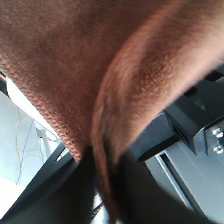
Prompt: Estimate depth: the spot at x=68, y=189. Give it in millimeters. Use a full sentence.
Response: The spot at x=68, y=189 is at a depth of 78 mm.

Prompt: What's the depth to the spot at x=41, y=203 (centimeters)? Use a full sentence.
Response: The camera is separated from the spot at x=41, y=203 by 6.9 cm.

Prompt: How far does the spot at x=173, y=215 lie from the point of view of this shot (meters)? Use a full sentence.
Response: In this image, the depth of the spot at x=173, y=215 is roughly 0.063 m.

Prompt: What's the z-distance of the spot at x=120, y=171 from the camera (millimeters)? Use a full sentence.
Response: The camera sees the spot at x=120, y=171 at a depth of 100 mm.

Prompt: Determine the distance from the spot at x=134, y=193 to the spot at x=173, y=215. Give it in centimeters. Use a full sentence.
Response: The spot at x=134, y=193 and the spot at x=173, y=215 sit about 1.7 cm from each other.

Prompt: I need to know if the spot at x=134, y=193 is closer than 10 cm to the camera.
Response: yes

